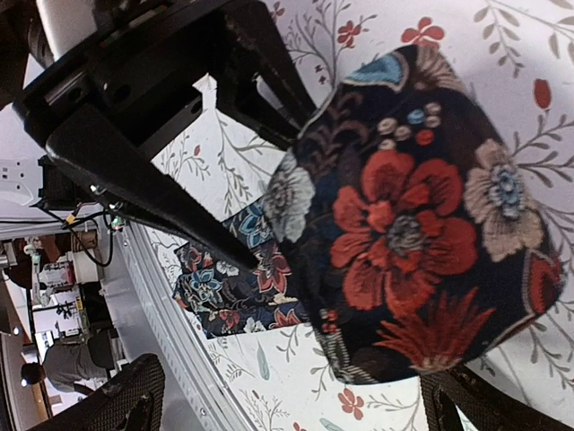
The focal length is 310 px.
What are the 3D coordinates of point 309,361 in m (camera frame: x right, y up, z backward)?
(0.012, -0.081, -0.154)

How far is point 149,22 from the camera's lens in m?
0.089

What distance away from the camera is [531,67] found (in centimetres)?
6.7

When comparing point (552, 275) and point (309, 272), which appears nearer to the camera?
point (552, 275)

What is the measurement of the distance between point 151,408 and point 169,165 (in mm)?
230

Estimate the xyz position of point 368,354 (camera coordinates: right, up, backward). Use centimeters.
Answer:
(1.7, -3.0, -5.9)

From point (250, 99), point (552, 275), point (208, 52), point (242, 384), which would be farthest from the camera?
point (242, 384)

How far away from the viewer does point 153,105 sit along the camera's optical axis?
122 millimetres

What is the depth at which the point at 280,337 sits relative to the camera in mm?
171

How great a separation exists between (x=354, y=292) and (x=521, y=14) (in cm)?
10.2

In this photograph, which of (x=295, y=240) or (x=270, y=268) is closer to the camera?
(x=295, y=240)

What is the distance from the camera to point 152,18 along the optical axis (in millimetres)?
90

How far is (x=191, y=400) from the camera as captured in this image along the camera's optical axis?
31.1cm

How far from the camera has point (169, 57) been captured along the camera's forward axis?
98 mm

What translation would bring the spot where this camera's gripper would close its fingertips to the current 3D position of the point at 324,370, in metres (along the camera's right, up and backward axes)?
(0.018, -0.030, -0.053)

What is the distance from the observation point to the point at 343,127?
59mm

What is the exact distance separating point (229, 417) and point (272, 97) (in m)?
0.273

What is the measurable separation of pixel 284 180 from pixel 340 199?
0.018 metres

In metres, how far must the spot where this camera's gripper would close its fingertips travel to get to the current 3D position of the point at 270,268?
0.066

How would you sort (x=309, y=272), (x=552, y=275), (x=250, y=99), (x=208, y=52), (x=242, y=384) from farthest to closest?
1. (x=242, y=384)
2. (x=250, y=99)
3. (x=208, y=52)
4. (x=309, y=272)
5. (x=552, y=275)

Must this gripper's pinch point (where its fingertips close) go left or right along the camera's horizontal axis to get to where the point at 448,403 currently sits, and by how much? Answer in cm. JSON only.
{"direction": "right", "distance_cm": 5.1}

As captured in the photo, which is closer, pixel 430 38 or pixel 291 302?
pixel 430 38

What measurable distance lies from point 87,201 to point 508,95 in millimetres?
537

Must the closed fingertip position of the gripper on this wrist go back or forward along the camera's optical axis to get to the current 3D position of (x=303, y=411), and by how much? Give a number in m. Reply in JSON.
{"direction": "forward", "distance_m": 0.069}

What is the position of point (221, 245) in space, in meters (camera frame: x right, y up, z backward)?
(-0.022, -0.010, -0.098)

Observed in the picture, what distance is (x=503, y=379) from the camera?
3.15 inches

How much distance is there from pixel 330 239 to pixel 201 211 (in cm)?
4.7
